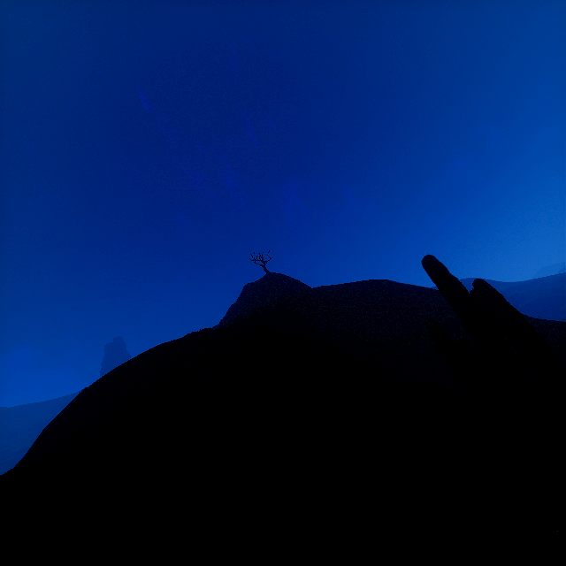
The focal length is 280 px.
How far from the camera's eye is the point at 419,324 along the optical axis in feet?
67.8

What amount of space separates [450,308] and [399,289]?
4192 mm

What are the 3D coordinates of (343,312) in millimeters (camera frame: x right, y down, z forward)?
(4512, 2207, 21078)

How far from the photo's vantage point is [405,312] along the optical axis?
72.9 ft

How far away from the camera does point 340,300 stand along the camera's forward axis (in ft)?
74.4

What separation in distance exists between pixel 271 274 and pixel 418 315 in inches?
700

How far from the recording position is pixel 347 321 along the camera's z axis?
65.9 feet

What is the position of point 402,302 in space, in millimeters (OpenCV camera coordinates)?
(9772, 1623, 23078)

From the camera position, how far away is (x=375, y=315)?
2262 centimetres

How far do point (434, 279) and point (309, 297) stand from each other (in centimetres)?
1620

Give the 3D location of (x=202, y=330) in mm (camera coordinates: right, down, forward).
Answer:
(-3255, 1924, 11508)

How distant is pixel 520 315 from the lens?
17.0 ft

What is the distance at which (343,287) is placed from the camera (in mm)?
25625

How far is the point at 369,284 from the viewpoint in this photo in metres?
25.5

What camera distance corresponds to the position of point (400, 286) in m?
24.9

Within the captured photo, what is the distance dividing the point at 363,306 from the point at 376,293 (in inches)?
79.8

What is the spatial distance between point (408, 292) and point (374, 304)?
10.7 feet
